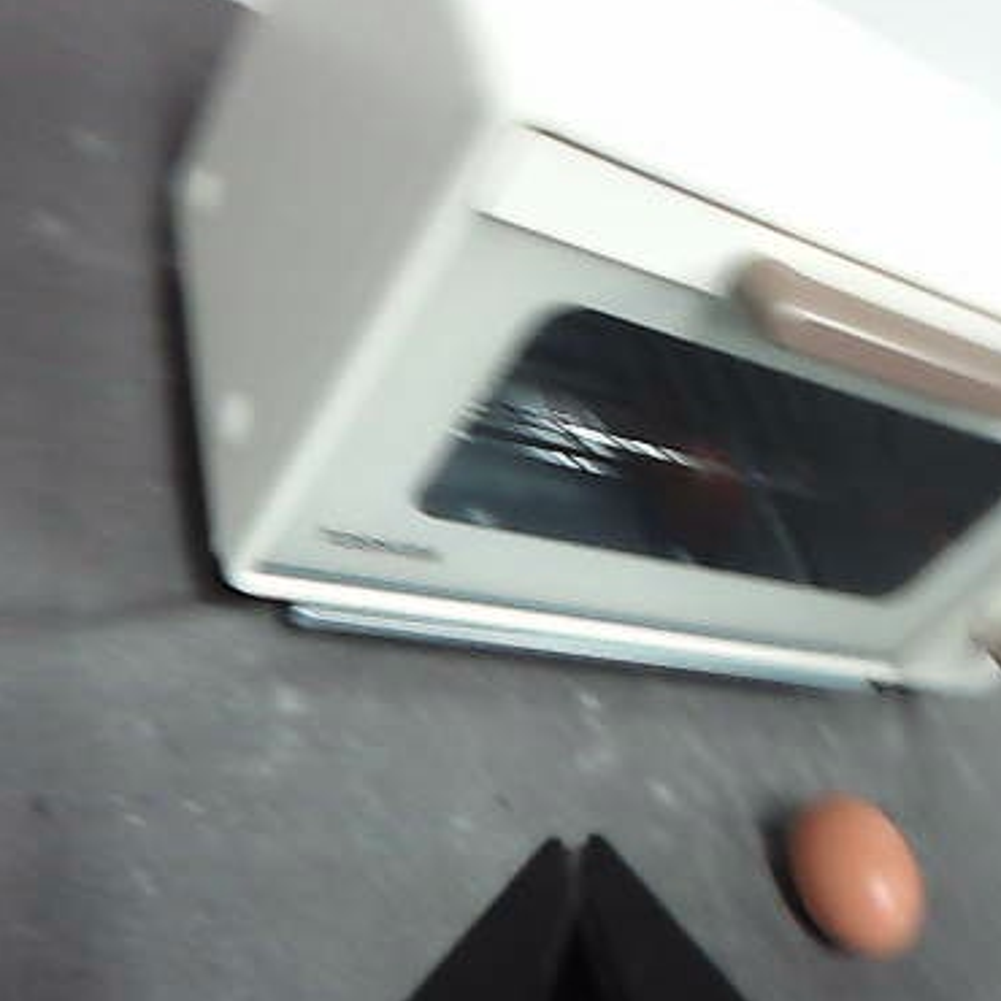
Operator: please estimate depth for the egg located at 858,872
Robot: Looks like 44.6 centimeters.
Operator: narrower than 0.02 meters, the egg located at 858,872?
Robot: no
